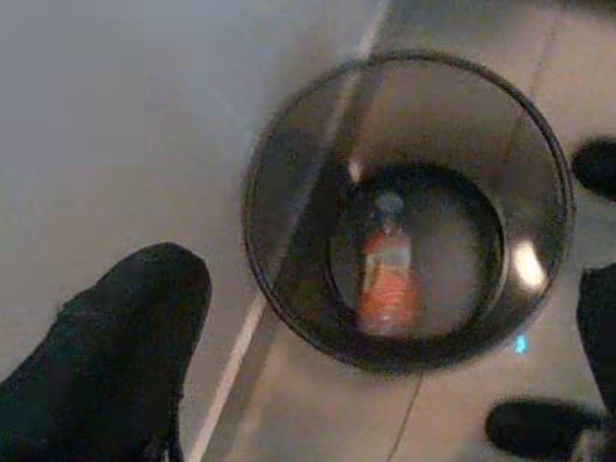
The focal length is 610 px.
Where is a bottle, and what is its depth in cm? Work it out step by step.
Pixel: (390, 290)
Edges: (363, 262), (412, 267)
Size in pixels = √((412 - 363)² + (267 - 262)²) = 49 px
Real size ≈ 5.2 cm
Depth = focal length × real size / size in pixels = 610 × 5.2 / 49 = 64.7 cm
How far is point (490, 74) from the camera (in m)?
0.481
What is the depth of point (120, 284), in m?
0.085
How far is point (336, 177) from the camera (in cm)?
62.8
